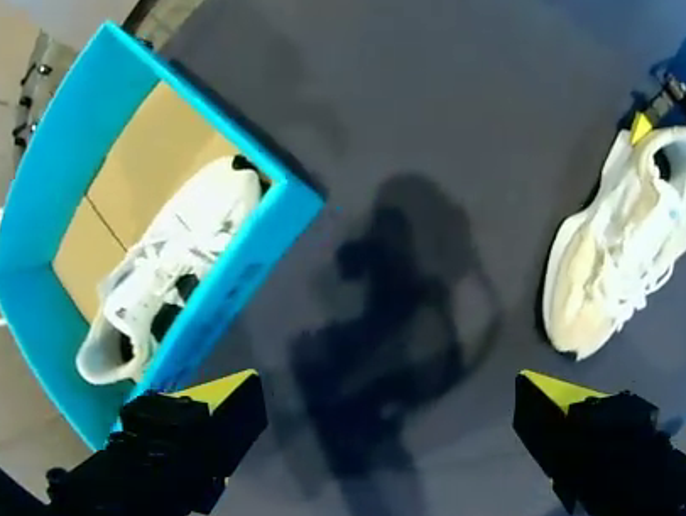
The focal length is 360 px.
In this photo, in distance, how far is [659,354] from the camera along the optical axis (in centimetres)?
33.1

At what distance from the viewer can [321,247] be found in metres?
0.379

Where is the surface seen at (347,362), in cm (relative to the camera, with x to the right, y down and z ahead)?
(0.3, 11.6, 38.4)

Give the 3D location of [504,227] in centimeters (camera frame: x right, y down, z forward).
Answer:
(17.1, -3.2, 35.3)

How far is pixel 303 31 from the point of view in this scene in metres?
0.367

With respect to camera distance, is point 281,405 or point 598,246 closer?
point 598,246

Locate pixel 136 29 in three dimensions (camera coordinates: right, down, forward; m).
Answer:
(-1.031, -1.042, 1.228)

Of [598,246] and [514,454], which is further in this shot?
[514,454]

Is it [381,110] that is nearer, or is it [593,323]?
[593,323]

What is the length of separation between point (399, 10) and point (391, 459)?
0.544 m

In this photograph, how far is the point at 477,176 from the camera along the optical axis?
353 mm

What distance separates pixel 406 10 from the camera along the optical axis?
349 mm

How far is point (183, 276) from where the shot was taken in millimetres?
318

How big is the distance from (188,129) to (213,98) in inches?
1.87

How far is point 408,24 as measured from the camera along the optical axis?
35.0 cm

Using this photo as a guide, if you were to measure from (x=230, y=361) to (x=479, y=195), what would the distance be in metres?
0.340

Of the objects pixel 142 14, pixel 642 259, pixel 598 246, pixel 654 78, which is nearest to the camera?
pixel 642 259

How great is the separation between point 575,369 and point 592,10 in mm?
487

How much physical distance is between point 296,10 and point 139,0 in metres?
1.613

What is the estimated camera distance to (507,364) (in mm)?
361

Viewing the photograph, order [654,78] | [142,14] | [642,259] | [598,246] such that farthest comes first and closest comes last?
[142,14], [654,78], [598,246], [642,259]

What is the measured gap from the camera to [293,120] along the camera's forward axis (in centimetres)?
37.4

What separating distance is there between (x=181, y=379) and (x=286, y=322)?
0.481ft
